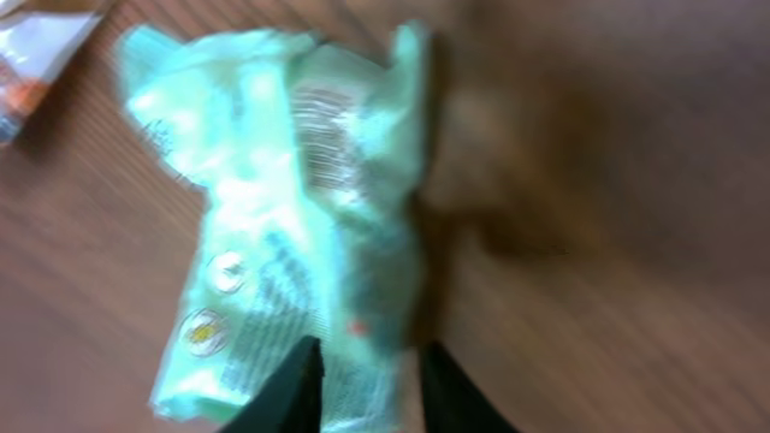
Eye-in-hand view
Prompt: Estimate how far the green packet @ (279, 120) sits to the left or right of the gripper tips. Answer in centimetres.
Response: left 2.4cm

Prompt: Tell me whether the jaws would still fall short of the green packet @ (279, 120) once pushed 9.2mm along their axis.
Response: yes

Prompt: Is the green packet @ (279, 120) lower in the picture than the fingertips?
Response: no

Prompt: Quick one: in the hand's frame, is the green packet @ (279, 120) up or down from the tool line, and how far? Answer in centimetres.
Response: up 5.3cm

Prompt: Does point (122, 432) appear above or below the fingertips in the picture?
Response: below

